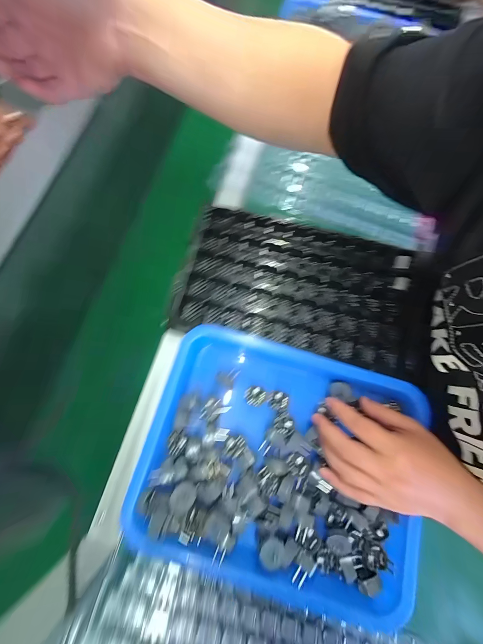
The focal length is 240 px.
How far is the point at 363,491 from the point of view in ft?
0.857

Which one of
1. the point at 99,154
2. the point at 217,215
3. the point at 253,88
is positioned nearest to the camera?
the point at 253,88

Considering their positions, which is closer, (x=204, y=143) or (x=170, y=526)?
(x=170, y=526)

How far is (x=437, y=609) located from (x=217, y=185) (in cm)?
181.3

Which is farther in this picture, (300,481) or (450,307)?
(300,481)

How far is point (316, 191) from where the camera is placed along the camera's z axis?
416 mm

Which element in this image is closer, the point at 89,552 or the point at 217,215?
the point at 89,552

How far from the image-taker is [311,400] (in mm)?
329

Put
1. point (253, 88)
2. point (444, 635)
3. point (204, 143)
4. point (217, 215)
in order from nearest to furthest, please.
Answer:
point (253, 88) → point (217, 215) → point (204, 143) → point (444, 635)

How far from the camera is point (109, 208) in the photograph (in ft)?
1.703

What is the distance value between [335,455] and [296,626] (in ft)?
0.514

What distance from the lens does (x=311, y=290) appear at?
0.372 metres

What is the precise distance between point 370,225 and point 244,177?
0.738 ft

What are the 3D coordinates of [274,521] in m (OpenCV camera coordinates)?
(0.038, 0.230, 0.280)

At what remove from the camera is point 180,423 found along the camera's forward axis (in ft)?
1.013

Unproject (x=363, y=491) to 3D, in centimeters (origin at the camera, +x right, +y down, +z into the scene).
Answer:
(13.1, 18.2, 26.1)

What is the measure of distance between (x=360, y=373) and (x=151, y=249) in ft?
1.285

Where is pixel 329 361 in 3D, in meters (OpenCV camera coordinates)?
(0.115, 0.052, 0.319)

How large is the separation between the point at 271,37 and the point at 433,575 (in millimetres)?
1947

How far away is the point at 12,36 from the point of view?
8.35 inches

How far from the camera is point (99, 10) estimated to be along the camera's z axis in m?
0.196

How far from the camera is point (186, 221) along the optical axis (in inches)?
17.12

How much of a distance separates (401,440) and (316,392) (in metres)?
0.104
